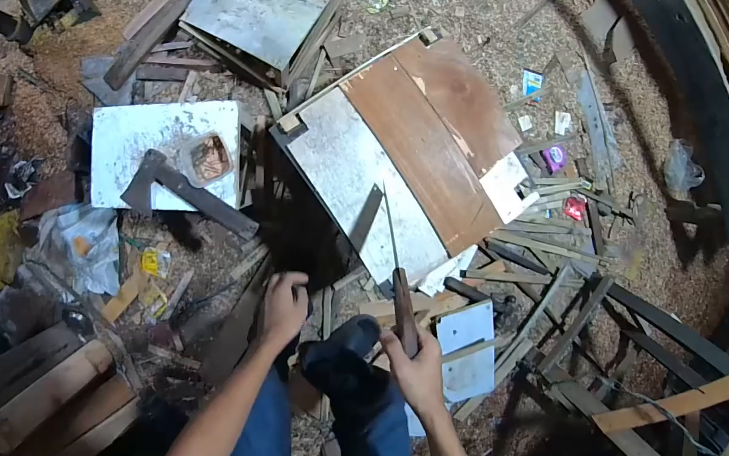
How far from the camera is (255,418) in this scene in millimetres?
501

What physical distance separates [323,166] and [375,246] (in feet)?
0.577

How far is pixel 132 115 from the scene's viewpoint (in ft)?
2.123

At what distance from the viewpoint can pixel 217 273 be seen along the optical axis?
3.454 feet

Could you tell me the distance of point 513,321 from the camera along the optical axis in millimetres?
1144

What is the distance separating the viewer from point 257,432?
49.5 centimetres

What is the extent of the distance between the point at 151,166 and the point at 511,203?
0.728 metres

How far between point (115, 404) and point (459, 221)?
1.184 m

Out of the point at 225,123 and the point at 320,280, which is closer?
the point at 225,123

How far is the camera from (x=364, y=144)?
2.241ft

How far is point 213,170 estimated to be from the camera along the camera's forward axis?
69.0 cm

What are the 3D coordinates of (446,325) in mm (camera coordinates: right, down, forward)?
(253, 284, 1067)

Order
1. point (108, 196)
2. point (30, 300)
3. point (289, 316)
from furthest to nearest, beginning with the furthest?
point (30, 300) > point (108, 196) > point (289, 316)

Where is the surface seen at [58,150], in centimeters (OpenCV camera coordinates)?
(-101.4, -26.3, 92.9)

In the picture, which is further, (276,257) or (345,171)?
(276,257)

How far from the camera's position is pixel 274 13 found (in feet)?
2.595

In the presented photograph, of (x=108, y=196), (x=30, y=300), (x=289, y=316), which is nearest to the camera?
(x=289, y=316)

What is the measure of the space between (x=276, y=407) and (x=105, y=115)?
683 mm

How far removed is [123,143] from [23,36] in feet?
2.181

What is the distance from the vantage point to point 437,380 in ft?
1.346

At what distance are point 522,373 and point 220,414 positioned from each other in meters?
1.130

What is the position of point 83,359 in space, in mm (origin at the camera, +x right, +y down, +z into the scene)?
(-873, 447, 898)

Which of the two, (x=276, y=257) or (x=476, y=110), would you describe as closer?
(x=476, y=110)
